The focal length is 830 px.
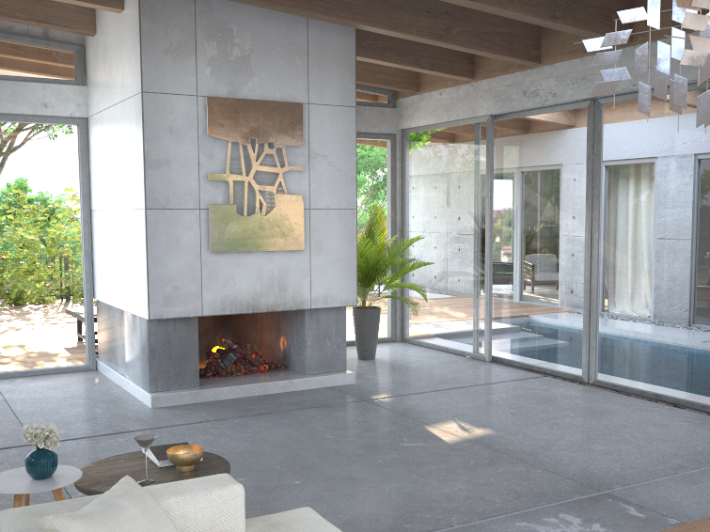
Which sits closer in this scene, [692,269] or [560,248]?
[692,269]

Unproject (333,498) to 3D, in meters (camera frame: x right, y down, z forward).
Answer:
(-0.13, 1.36, 4.85)

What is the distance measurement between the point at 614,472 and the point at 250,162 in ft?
13.4

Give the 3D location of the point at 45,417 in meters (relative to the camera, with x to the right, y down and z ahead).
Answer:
(-2.55, 1.25, 6.89)

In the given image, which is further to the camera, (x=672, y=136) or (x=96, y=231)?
(x=96, y=231)

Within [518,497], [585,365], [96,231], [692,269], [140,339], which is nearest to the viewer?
[518,497]

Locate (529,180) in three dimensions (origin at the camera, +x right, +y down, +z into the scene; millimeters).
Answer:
(1838, -892, 8757)

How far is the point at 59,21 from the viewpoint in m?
8.18

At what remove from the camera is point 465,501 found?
477cm

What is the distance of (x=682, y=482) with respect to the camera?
5.06m

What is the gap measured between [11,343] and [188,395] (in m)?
2.46

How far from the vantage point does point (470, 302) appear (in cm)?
958

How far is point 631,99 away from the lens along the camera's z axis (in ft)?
24.7

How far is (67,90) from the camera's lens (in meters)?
8.74

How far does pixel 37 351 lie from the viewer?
8764mm

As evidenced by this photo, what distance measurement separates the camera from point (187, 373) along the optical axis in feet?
24.5

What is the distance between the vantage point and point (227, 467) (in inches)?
158

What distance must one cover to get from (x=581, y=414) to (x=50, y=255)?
558 centimetres

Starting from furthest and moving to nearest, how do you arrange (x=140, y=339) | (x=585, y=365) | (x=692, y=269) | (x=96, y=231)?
(x=96, y=231)
(x=585, y=365)
(x=140, y=339)
(x=692, y=269)

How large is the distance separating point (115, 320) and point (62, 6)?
3.08 metres

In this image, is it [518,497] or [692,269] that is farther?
[692,269]

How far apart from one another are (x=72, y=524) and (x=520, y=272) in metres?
6.66

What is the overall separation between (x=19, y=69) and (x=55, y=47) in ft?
1.41
